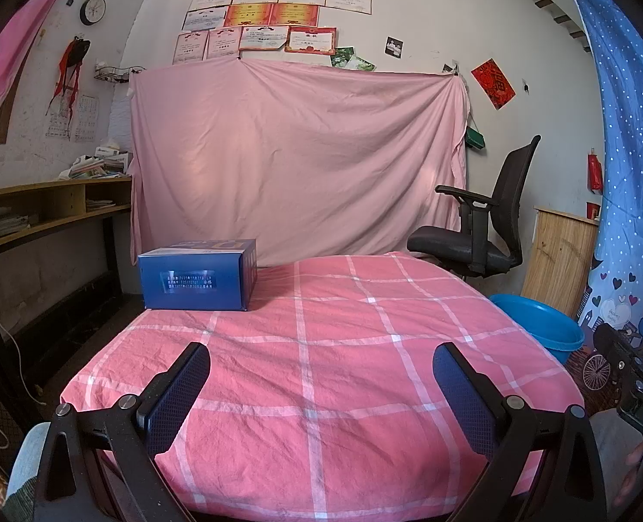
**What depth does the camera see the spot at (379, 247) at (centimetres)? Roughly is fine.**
about 143 centimetres

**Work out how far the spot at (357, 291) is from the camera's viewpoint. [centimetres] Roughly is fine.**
about 40 centimetres

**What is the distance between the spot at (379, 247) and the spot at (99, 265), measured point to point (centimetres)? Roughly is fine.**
about 165 centimetres

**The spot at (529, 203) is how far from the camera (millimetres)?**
about 1511 millimetres

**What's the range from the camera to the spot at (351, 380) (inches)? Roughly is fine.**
about 9 inches

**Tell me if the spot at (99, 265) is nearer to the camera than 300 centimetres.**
yes

